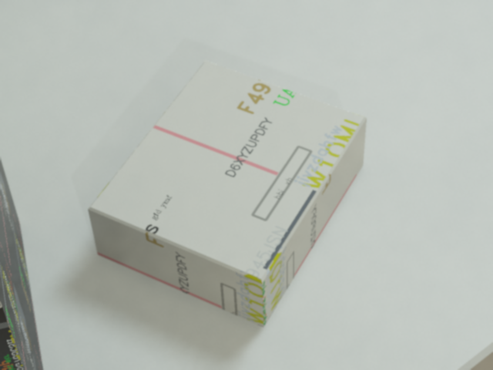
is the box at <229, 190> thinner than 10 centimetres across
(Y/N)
Y.
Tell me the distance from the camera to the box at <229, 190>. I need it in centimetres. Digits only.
39.4
